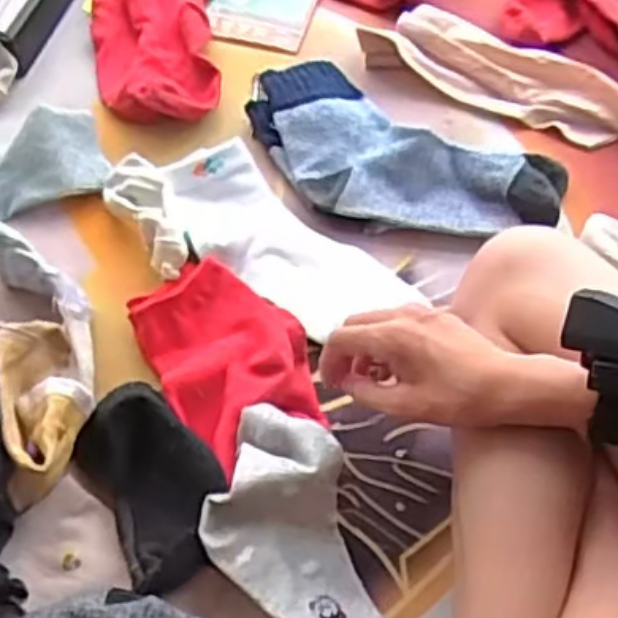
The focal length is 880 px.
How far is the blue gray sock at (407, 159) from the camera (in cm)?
69.7
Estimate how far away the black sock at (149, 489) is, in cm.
55.0
